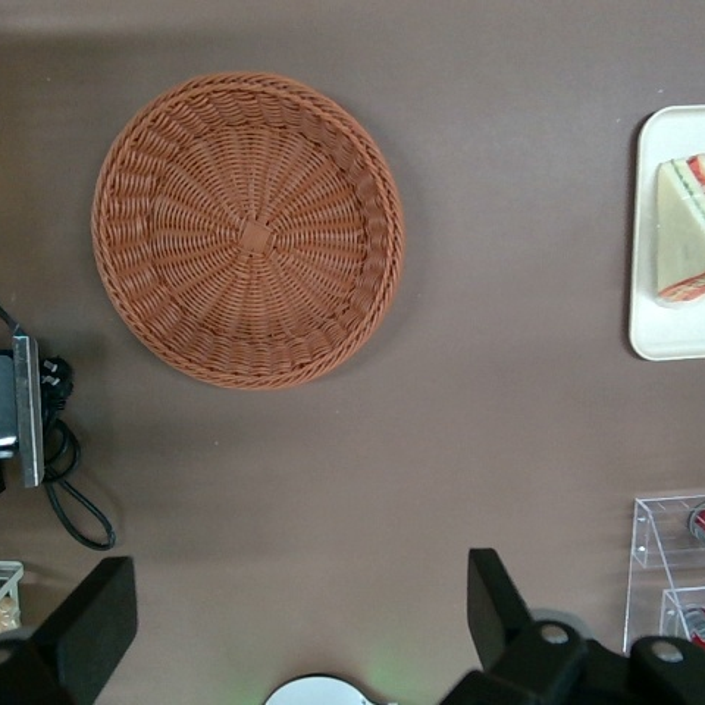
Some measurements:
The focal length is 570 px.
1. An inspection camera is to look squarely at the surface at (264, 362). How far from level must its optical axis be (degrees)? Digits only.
45
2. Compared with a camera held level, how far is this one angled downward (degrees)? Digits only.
78
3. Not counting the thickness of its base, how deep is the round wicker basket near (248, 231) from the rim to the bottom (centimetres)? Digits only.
4.6
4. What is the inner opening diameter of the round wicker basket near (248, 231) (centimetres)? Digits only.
27.4
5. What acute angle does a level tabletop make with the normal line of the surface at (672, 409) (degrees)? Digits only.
90
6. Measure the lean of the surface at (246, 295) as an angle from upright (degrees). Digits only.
88
